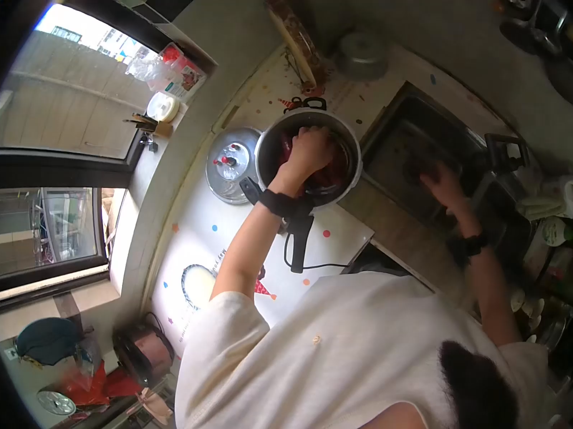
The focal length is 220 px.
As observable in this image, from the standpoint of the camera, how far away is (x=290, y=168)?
375 millimetres

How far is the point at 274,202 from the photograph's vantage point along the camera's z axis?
0.55 metres

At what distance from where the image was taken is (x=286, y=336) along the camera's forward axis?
22.1 centimetres

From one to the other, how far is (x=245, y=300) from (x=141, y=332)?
94.3 cm

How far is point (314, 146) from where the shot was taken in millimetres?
400

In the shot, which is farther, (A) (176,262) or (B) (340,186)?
(A) (176,262)

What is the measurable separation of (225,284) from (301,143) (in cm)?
28.6

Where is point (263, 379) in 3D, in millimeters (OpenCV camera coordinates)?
(-26, 151, 160)

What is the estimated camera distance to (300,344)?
20.7 centimetres

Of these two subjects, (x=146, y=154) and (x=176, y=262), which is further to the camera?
(x=176, y=262)

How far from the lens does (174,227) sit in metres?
0.76

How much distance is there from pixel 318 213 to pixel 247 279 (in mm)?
327

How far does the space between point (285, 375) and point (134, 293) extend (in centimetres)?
92.1

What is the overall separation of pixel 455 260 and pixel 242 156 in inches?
24.19

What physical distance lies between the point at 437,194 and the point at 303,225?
309mm

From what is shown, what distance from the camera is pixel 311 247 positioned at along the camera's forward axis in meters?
0.58

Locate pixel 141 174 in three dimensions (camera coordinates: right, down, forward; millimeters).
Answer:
(-463, -132, 584)

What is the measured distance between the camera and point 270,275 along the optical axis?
652mm

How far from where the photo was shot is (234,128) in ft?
2.25

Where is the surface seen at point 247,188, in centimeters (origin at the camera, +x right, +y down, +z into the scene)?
(-11.2, -7.5, 62.5)
